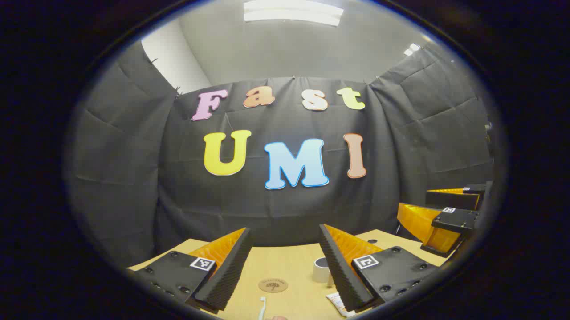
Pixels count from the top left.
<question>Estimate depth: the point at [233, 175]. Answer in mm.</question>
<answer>approx. 873 mm</answer>
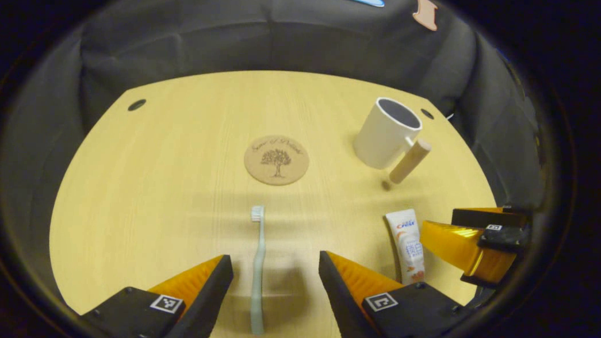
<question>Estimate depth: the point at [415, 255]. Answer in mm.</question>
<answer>approx. 178 mm</answer>
